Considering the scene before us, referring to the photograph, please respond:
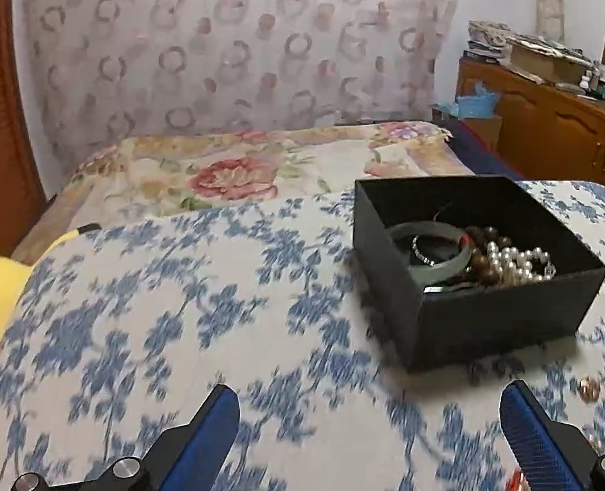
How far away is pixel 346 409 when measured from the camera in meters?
0.181

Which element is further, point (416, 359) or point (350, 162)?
point (350, 162)

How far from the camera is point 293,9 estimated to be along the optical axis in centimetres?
173.0

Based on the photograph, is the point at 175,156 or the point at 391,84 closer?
the point at 175,156

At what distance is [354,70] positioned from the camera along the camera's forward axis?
6.429 ft

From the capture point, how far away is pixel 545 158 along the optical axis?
4.864 feet

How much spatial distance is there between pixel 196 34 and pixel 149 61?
26.8 cm

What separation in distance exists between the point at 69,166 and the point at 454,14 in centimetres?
234.4

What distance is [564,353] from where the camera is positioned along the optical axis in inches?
7.66

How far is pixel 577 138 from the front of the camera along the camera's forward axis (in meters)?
1.274

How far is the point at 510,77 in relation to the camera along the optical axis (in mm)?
1621

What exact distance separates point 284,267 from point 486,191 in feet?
0.549

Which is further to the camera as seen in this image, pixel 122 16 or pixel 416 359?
pixel 122 16

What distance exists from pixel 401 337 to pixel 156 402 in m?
0.141

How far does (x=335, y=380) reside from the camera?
0.646ft

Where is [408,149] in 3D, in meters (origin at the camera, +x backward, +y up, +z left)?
(-1.229, 0.326, -0.341)

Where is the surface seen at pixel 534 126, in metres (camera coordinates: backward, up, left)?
(-1.521, 0.595, -1.052)

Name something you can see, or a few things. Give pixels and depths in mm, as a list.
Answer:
- black open box (498, 323): 182 mm
- flowered bed cover (246, 166): 1158 mm
- blue-flowered cloth (183, 298): 259 mm
